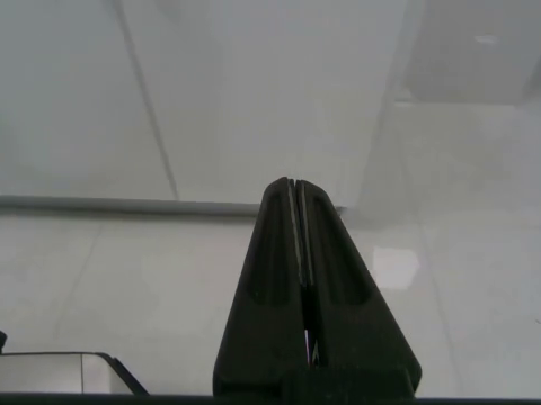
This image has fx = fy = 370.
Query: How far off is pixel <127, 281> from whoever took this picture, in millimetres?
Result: Estimated at 786 millimetres.
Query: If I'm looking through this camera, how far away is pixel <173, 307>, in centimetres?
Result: About 74.7 centimetres from the camera.
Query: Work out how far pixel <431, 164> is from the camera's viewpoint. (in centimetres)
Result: Close to 99.8 centimetres.
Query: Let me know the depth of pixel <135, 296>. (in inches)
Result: Roughly 30.0 inches from the viewpoint.
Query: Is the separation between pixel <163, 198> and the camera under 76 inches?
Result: yep
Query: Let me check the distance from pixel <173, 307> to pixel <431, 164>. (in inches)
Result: That's roughly 29.8 inches.
